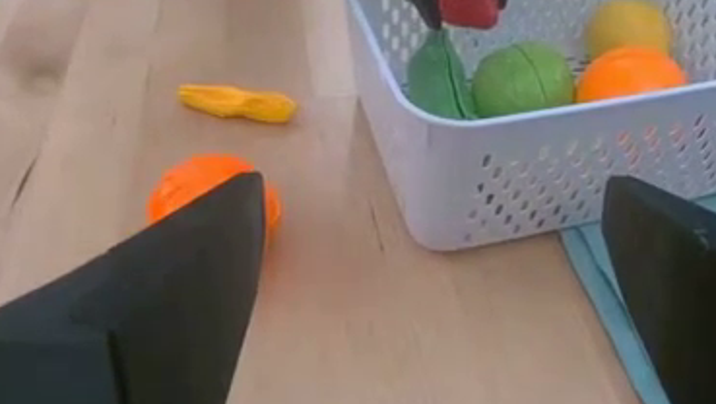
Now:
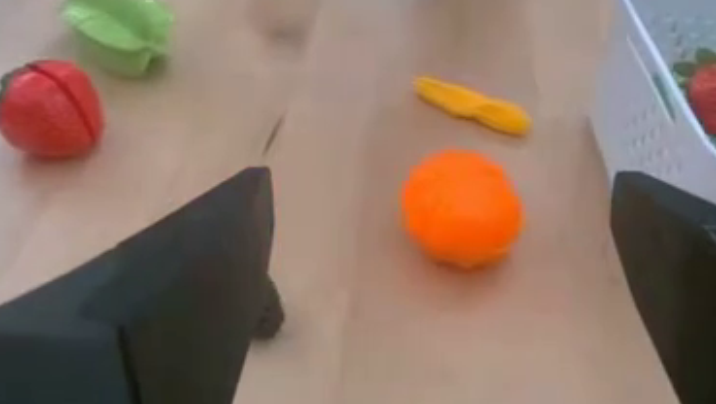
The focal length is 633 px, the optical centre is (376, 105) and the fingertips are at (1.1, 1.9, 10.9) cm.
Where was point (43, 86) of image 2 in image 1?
out of view
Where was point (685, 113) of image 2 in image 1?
[385, 74]
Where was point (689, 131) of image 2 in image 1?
[388, 90]
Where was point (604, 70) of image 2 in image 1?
[351, 42]
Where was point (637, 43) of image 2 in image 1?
[355, 11]
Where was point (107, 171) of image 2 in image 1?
out of view
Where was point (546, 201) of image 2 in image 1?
[315, 184]
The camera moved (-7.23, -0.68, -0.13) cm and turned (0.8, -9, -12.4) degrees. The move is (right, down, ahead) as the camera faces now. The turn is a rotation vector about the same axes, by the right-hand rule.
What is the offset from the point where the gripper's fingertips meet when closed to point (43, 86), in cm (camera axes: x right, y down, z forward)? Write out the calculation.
Match in image 1: out of view, so can't triangulate
Depth by eye ≈ 28.6 cm
Right of the camera ≈ -15.2 cm
Down from the camera ≈ -0.9 cm
Offset = (right, down, depth) - fingertips = (-15.2, -0.9, 28.6) - (1.1, 1.9, 10.9) = (-16.3, -2.8, 17.7) cm
Between the fingers? no
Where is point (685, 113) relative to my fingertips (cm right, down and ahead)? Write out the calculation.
Match in image 1: (385, 74)
Lens distortion: small
Corrected for the turn = (385, 74) rotated by (-0.8, 9, 12.4) degrees = (490, 96)
Parallax in x = 490 - 685 = -195 px
Pixels from centre = 490 - 376 = 114 px
Depth = (focal length × move right - pixels from centre × move ahead) / parallax = (633 × (-7.23) - 114 × (-0.13)) / (-195) = (-4576.59 - (-14.82)) / (-195) = -4561.77 / (-195) = 23.4 cm
Right of the camera = (x - centre x) × depth / focal length = (685 - 376) × 23.4 / 633 = 11.4 cm
Down from the camera = (y - centre y) × depth / focal length = (113 - 105) × 23.4 / 633 = 0.3 cm
Offset = (right, down, depth) - fingertips = (11.4, 0.3, 23.4) - (1.1, 1.9, 10.9) = (10.3, -1.6, 12.5) cm
Between the fingers? no
